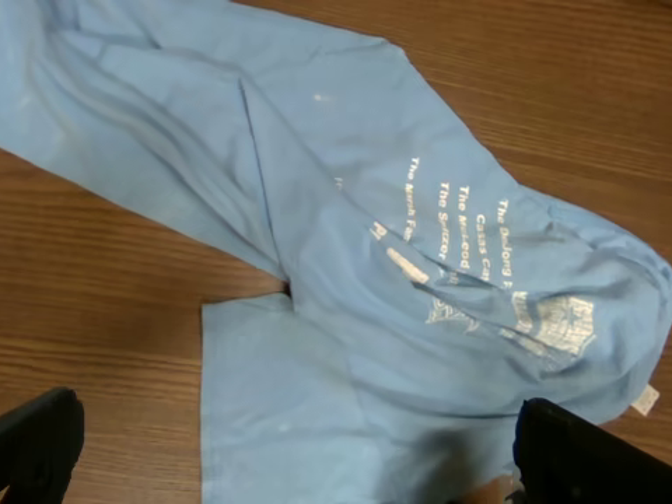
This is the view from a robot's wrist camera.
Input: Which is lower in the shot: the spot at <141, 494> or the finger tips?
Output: the spot at <141, 494>
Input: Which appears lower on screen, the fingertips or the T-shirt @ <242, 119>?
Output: the fingertips
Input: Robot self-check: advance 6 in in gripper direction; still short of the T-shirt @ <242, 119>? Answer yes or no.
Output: yes
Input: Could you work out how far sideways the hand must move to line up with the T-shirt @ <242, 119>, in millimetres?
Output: left by 48 mm
